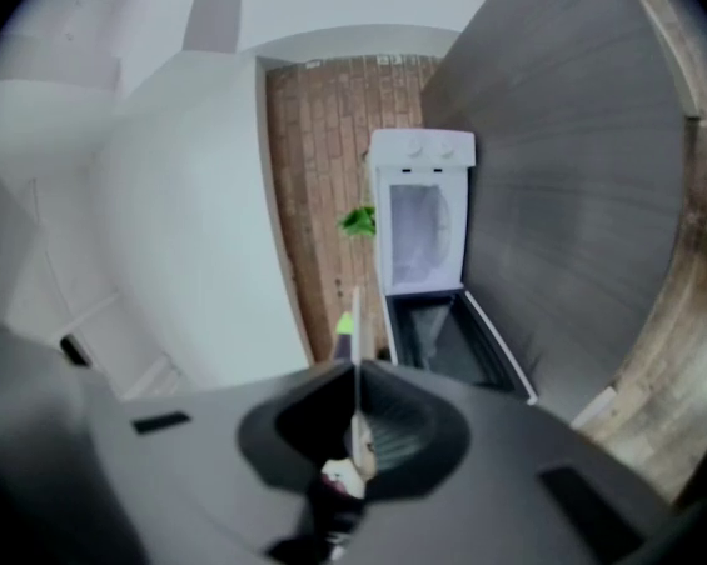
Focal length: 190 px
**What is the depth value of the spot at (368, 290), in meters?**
0.95m

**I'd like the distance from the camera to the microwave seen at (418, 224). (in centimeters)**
68cm

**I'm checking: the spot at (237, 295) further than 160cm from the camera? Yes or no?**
No

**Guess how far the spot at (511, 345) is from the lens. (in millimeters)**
315mm

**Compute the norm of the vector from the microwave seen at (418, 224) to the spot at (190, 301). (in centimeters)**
128cm

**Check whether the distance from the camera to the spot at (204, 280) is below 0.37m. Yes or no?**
No

